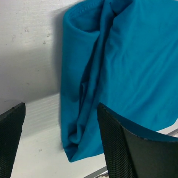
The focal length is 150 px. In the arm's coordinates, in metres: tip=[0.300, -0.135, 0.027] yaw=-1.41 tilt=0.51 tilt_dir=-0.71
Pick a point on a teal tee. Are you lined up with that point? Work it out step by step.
Teal tee: pixel (134, 63)
Going straight down, the gripper lands at: (53, 101)
Gap right in the picture: about 0.088 m
Gap up in the picture: about 0.037 m
Picture right, in the arm's axes = (cos(yaw), sin(yaw)) = (cos(-1.41), sin(-1.41)) = (0.160, -0.987)
Picture up, in the arm's axes = (-sin(yaw), cos(yaw)) = (0.987, 0.160)
Move = gap right * picture right + gap up * picture up = 0.088 * (0.160, -0.987) + 0.037 * (0.987, 0.160) = (0.051, -0.081) m
New position = tip + move = (0.300, -0.135) + (0.051, -0.081) = (0.351, -0.216) m
Distance to move = sqrt(0.051^2 + (-0.081)^2) = 0.096 m
Lined up (within 0.02 m)? 0.096 >= 0.02, so no
